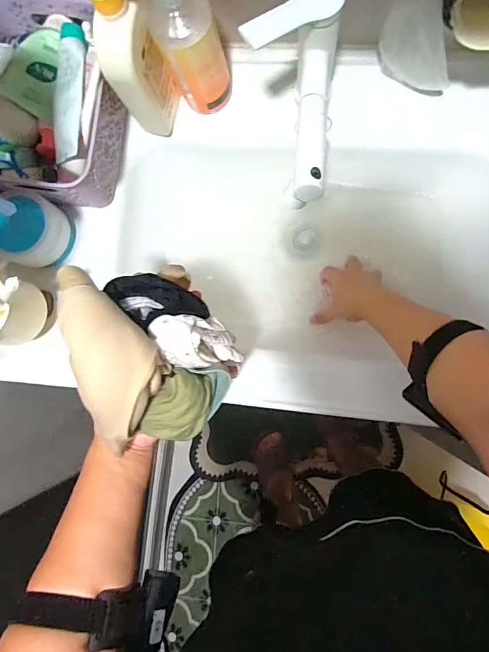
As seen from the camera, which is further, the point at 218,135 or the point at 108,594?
the point at 218,135

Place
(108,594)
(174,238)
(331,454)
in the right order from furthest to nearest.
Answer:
1. (331,454)
2. (174,238)
3. (108,594)

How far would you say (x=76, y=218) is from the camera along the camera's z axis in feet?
1.777

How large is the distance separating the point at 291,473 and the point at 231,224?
0.921 metres

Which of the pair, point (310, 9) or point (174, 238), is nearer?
point (310, 9)

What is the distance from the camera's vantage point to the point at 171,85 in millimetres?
498

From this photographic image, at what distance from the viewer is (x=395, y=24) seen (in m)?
0.421

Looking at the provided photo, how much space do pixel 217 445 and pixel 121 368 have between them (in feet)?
3.638

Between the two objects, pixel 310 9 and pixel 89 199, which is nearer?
pixel 310 9

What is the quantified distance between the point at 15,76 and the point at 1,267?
9.27 inches

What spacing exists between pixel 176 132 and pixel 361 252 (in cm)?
32.7

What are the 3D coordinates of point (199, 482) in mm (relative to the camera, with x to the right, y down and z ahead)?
(-147, 520, 1333)

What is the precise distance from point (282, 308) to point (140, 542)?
1.068 metres

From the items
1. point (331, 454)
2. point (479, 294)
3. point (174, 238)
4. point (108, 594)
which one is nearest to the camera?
point (108, 594)

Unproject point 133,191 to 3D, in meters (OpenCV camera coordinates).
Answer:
(-0.160, -0.196, 0.566)

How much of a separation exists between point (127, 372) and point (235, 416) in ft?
3.509

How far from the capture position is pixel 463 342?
12.49 inches

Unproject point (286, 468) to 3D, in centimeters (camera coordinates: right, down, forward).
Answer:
(13.7, 45.4, 126.9)

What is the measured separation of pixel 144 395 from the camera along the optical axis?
0.980 feet

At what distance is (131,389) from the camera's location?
0.290 m

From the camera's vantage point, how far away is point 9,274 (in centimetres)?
54.0

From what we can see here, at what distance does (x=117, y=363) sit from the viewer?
288 millimetres

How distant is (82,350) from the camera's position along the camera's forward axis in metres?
0.293
